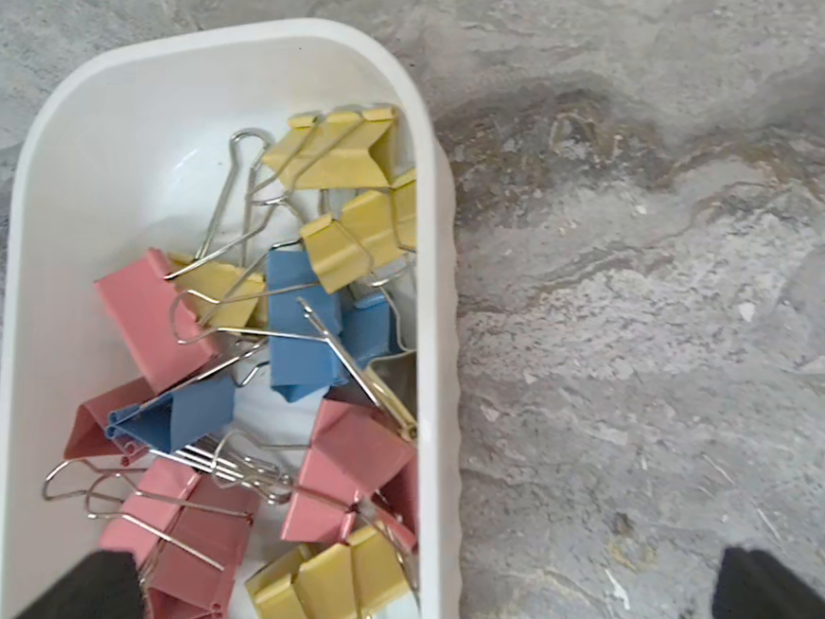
Which side of the pink clip seen at (150, 313), left or right in the image, would need padding to protect it from a sideways knock against the blue clip seen at (302, 361)?
[A] left [B] right

B

Reading the picture upward from its lower edge, which comes last, the yellow clip seen at (340, 155) or the blue clip seen at (302, 361)?
[A] the yellow clip [B] the blue clip

A

If a printed copy of the photo were rotated by 180 degrees twice, where would the pink clip seen at (150, 313) be, right or left?
[A] left [B] right

A

